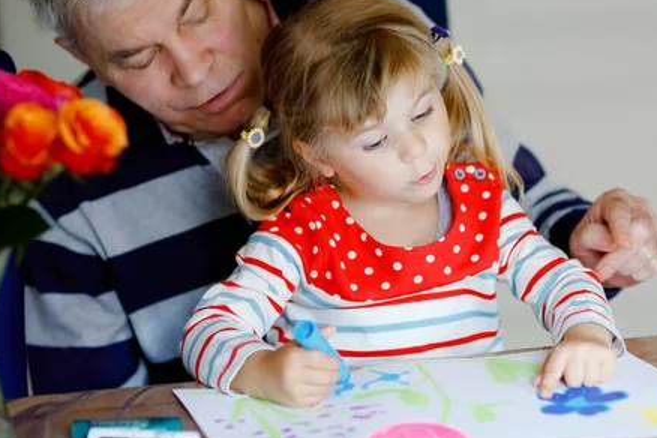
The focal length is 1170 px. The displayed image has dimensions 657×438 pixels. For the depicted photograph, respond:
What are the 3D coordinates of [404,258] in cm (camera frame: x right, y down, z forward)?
(8, 4, 130)

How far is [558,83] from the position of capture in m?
3.21

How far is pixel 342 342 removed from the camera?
4.27 feet

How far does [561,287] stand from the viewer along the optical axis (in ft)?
4.13

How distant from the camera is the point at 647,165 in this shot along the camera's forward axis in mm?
3282

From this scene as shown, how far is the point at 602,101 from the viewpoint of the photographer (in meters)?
3.23

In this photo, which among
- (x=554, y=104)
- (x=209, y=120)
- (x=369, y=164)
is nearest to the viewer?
(x=369, y=164)

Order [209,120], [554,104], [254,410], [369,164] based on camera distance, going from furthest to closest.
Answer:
[554,104]
[209,120]
[369,164]
[254,410]

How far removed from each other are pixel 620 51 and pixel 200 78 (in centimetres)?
203

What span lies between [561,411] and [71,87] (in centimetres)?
49

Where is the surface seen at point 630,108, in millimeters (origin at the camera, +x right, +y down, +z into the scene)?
(838, -306, 3248)

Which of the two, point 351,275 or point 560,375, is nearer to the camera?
point 560,375

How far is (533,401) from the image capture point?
1028mm

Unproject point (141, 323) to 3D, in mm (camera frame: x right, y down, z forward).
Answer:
(-249, 139, 1571)

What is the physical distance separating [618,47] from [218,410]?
2.43 metres

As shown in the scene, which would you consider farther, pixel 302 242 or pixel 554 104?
pixel 554 104

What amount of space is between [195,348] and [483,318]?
35 cm

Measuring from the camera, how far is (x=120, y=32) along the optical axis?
144 cm

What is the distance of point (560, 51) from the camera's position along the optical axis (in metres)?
3.20

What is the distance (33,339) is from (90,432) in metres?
0.66

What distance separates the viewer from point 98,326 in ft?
5.14

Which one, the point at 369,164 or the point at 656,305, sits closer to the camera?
the point at 369,164

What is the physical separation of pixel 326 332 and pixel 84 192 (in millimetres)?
566
